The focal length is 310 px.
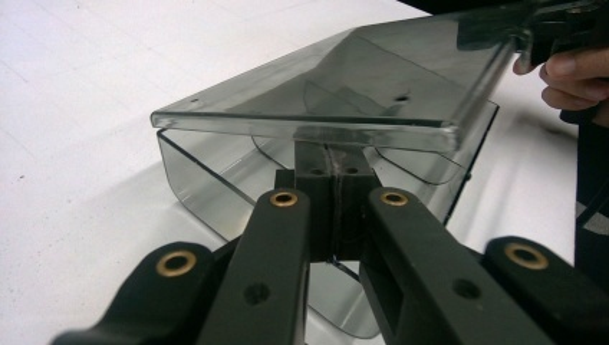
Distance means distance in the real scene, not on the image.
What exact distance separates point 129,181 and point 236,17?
24.5cm

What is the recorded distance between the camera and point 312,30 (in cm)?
35.1

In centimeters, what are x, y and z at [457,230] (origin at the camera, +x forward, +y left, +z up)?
(18.9, -9.4, -3.6)

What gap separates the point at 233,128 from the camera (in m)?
0.121

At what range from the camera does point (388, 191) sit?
8.0 centimetres

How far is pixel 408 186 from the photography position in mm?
203

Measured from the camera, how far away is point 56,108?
194 mm

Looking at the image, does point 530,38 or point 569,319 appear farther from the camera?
point 530,38

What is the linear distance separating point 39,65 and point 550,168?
39.9cm

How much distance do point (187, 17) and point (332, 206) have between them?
312mm

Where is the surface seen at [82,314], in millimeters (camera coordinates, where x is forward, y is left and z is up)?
(121, 87, -56)

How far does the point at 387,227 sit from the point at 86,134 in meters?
0.192

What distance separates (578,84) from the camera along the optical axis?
0.242m

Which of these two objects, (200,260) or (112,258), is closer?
(200,260)

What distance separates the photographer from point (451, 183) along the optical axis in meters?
0.210

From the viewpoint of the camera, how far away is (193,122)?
0.444ft

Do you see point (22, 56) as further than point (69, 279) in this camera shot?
Yes

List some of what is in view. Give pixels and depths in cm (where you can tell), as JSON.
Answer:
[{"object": "lid", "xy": [345, 92]}, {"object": "tray", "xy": [207, 194], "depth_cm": 13.8}]
